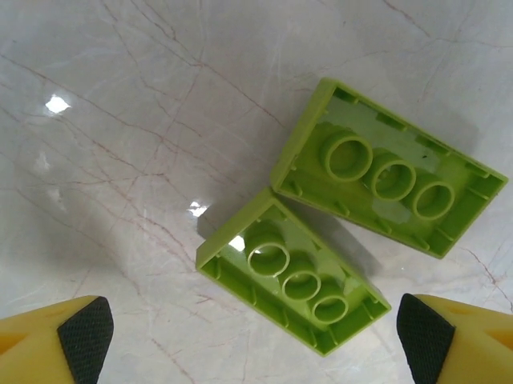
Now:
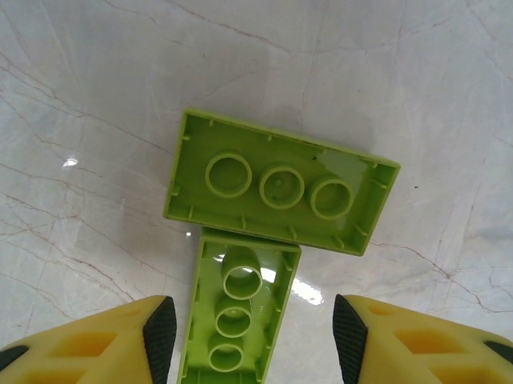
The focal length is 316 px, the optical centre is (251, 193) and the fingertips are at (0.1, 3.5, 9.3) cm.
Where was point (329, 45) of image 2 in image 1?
[468, 36]
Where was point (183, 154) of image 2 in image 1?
[315, 128]
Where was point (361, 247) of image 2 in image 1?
[442, 250]
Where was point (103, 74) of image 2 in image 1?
[233, 23]
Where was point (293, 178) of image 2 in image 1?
[403, 173]
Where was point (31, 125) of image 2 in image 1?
[139, 65]
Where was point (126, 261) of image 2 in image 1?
[202, 228]
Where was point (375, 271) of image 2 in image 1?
[433, 268]
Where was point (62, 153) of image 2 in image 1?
[166, 103]
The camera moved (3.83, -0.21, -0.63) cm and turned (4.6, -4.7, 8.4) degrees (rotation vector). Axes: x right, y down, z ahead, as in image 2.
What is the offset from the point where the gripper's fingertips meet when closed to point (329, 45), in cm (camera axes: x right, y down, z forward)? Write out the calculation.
Match in image 1: (468, 36)
Lens distortion: small
Without the rotation = (468, 36) rotated by (-4.6, 4.7, -8.4) degrees = (474, 27)
Disparity in x = 474 - 329 = 145 px
Pixels from centre = 474 - 251 = 223 px
Depth = (focal length * move right - pixels from centre * move ahead) / disparity = (316 * 3.83 - 223 * (-0.63)) / 145 = (1210.28 - (-140.49)) / 145 = 1350.77 / 145 = 9.3 cm
Right of the camera = (x - centre x) * depth / focal length = (329 - 251) * 9.3 / 316 = 2.3 cm
Down from the camera = (y - centre y) * depth / focal length = (45 - 193) * 9.3 / 316 = -4.4 cm
Offset = (right, down, depth) - fingertips = (2.3, -4.4, 9.3) - (0.1, 3.5, 9.3) = (2.2, -7.9, 0.0) cm
If I closed now, would that point be between the fingertips? no
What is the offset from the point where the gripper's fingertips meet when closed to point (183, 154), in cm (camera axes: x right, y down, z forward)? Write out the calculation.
Match in image 1: (315, 128)
Lens distortion: small
Without the rotation = (315, 128) rotated by (-4.6, 4.7, -8.4) degrees = (333, 142)
Disparity in x = 333 - 183 = 150 px
Pixels from centre = 333 - 251 = 82 px
Depth = (focal length * move right - pixels from centre * move ahead) / disparity = (316 * 3.83 - 82 * (-0.63)) / 150 = (1210.28 - (-51.66)) / 150 = 1261.94 / 150 = 8.4 cm
Right of the camera = (x - centre x) * depth / focal length = (183 - 251) * 8.4 / 316 = -1.8 cm
Down from the camera = (y - centre y) * depth / focal length = (154 - 193) * 8.4 / 316 = -1.0 cm
Offset = (right, down, depth) - fingertips = (-1.8, -1.0, 8.4) - (0.1, 3.5, 9.3) = (-1.9, -4.5, -0.9) cm
If I closed now, would that point be between the fingertips? no
